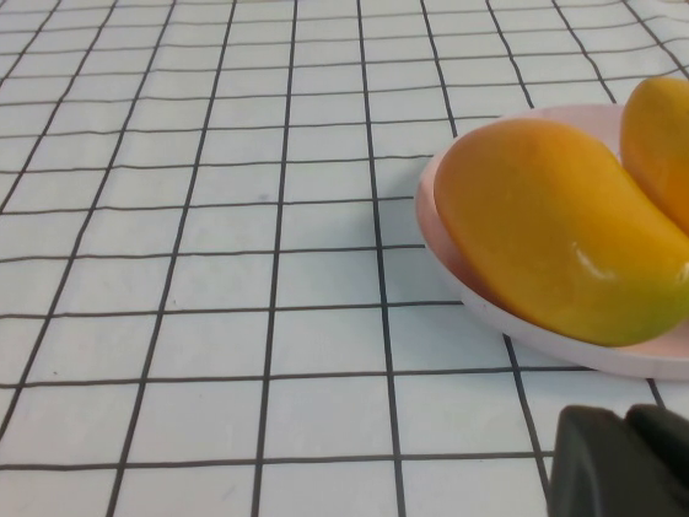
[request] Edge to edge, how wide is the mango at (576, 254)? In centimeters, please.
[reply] The mango at (576, 254): about 6.6 centimeters.
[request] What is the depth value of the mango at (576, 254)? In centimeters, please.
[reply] Looks like 25.5 centimeters.
